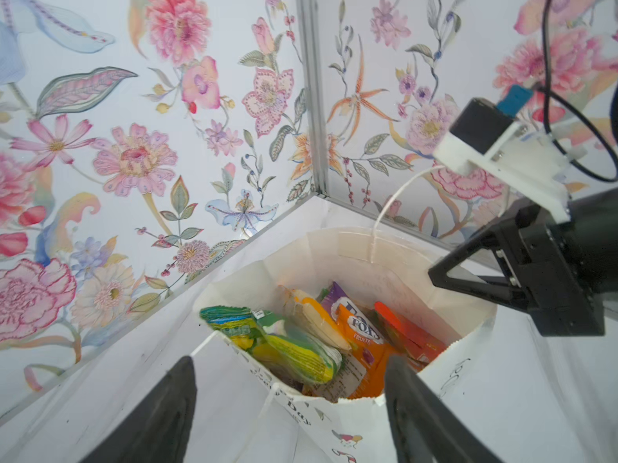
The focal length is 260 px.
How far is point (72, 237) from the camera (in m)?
0.494
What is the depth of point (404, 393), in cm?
7.9
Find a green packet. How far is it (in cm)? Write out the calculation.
Pixel: (314, 359)
Edge pixels: (260, 327), (335, 375)
Apparent size = sqrt((335 - 260)^2 + (375 - 327)^2) = 89 px
True size: about 6.9 cm
Depth = focal length * true size / apparent size = 260 * 6.9 / 89 = 20.2 cm
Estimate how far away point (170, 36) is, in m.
0.495
